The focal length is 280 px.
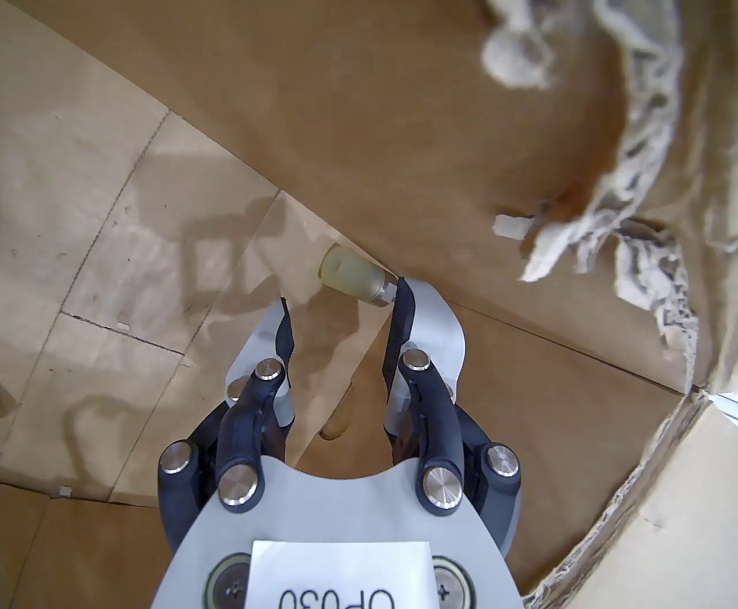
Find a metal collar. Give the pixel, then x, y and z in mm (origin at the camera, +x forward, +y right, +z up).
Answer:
[354,281], at (165, 3, 11)

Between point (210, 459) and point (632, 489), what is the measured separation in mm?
140

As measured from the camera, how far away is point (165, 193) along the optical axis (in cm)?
13.5

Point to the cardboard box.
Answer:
(403,115)

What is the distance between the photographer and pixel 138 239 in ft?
0.44

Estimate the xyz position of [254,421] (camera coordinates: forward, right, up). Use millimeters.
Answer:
(73, -24, -32)

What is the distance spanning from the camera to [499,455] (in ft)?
0.23

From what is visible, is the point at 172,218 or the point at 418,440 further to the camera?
the point at 172,218

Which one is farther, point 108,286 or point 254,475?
point 108,286

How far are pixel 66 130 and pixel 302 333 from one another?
0.15 meters

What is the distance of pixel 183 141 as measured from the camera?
0.431ft

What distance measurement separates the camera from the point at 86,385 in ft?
0.47

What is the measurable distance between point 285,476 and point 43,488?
19.3 centimetres

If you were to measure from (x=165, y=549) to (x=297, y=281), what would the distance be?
7.07 inches

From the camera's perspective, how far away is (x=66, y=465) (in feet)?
0.49

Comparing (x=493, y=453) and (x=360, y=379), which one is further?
(x=360, y=379)

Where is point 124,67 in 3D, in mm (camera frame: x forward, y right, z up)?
(106, -91, 97)

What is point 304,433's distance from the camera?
0.21m

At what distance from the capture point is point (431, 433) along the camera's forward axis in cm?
6.8
